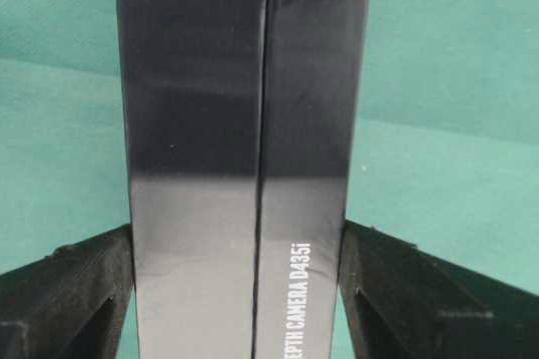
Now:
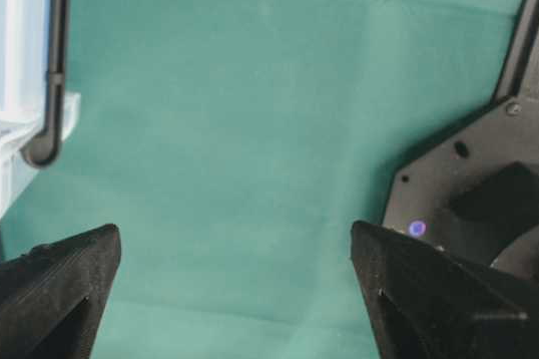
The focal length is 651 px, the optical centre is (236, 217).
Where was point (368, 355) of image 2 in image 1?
out of view
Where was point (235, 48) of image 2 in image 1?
out of view
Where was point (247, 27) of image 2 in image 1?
out of view
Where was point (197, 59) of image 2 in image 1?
out of view
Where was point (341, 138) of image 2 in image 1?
out of view
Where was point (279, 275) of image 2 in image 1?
out of view
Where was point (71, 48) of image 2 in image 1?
out of view
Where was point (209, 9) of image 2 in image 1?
out of view
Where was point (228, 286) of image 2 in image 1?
out of view
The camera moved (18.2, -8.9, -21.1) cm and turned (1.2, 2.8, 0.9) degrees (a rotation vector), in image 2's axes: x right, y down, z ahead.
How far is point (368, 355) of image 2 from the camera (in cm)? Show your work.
Match in image 1: out of view, so can't triangulate
Estimated depth ≈ 49.4 cm
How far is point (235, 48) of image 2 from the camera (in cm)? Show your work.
Match in image 1: out of view, so can't triangulate
Estimated depth ≈ 41.0 cm
